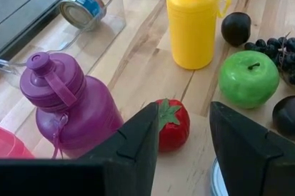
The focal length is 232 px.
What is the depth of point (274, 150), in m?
0.06
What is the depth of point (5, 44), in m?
0.47
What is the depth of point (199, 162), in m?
0.30
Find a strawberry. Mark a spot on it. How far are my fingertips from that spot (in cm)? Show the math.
Where the fingertips would meet: at (186, 110), depth: about 11.0 cm
Strawberry: at (170, 126), depth: about 27.3 cm
Ahead = object depth - fingertip depth = 27.3 - 11.0 = 16.3 cm
Right of the fingertips: about -0.4 cm
Down from the fingertips: about 4.8 cm
Total distance = sqrt(ahead^2 + right^2 + down^2) = sqrt(16.3^2 + (-0.4)^2 + 4.8^2) = 17.0 cm
